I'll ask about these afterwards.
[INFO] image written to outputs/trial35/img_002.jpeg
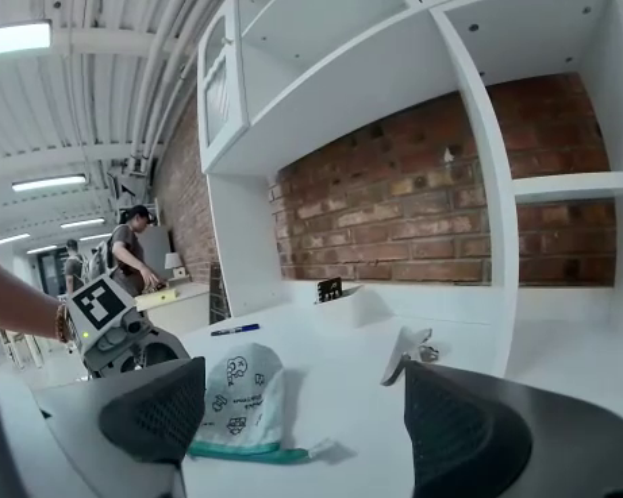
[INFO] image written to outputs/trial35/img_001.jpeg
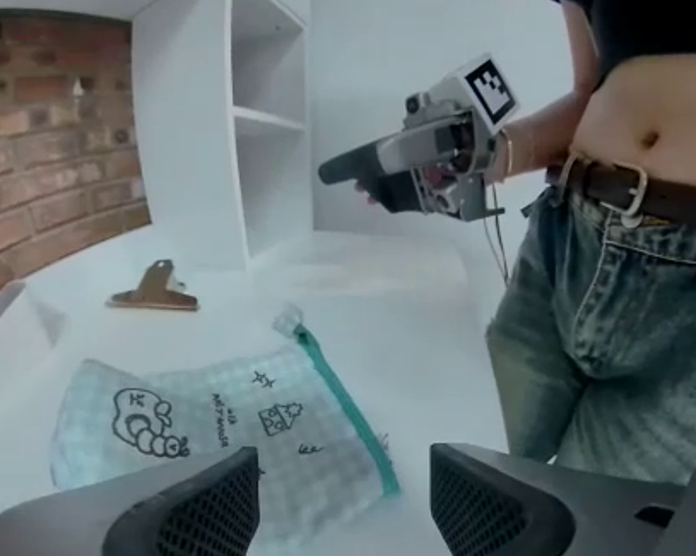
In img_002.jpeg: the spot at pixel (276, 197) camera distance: 880 mm
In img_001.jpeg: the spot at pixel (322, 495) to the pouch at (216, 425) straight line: 79 mm
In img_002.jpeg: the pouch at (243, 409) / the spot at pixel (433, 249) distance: 542 mm
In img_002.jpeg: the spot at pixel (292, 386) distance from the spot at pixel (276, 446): 122 mm
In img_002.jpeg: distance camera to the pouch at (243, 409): 223 mm
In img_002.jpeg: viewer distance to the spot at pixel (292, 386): 282 mm
